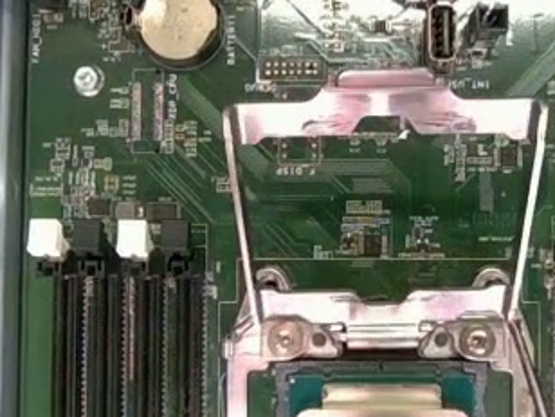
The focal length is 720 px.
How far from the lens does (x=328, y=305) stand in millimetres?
170

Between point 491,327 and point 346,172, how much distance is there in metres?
0.052

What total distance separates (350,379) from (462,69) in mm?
82

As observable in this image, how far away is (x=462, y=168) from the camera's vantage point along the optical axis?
0.579 ft

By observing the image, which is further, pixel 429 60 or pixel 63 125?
pixel 63 125

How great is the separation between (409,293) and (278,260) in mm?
34

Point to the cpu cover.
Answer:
(386, 100)

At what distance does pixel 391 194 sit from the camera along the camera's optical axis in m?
0.178

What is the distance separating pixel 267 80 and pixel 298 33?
0.56 inches

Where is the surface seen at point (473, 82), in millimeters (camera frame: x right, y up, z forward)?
(50, 32, 177)

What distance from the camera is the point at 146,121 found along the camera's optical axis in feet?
0.608

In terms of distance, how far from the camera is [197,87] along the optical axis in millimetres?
184

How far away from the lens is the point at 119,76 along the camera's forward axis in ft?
0.612

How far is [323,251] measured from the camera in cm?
17.9

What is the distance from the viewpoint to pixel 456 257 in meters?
0.176

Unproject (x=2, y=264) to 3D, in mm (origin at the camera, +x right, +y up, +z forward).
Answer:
(-66, -14, 181)
